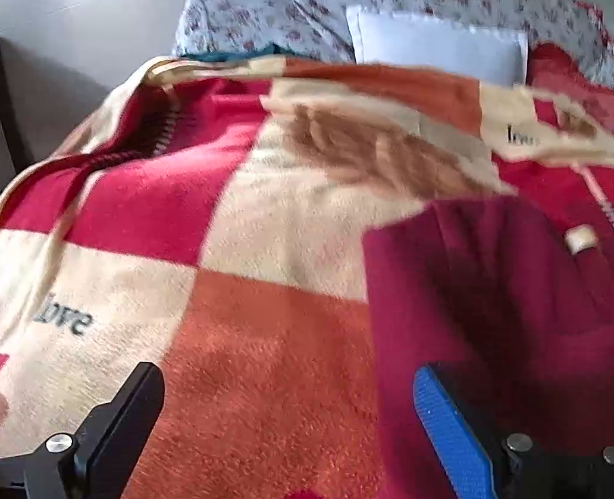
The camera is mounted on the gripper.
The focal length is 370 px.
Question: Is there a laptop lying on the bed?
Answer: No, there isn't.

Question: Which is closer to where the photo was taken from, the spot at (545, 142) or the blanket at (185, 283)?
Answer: blanket at (185, 283)

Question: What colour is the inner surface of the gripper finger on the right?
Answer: The inner surface of the right finger is blue.

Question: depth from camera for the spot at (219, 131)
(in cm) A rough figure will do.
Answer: 34

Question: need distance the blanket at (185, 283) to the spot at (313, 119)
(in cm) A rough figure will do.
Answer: 18

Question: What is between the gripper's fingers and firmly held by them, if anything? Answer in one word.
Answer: Nothing

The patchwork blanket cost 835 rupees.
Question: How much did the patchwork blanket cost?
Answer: The patchwork blanket cost 835 rupees.

